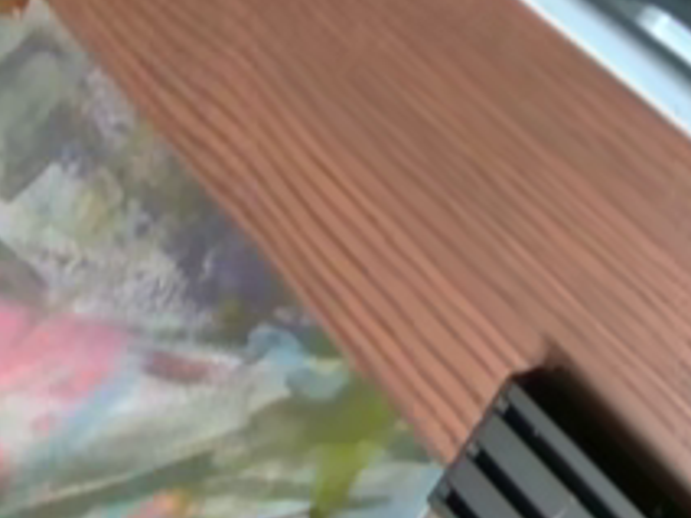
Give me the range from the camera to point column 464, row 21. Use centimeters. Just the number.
37.5
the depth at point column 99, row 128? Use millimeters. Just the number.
680
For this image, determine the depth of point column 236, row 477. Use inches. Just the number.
43.0
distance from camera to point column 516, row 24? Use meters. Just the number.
0.359
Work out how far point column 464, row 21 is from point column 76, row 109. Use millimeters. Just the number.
350
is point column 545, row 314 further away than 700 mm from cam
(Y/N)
N
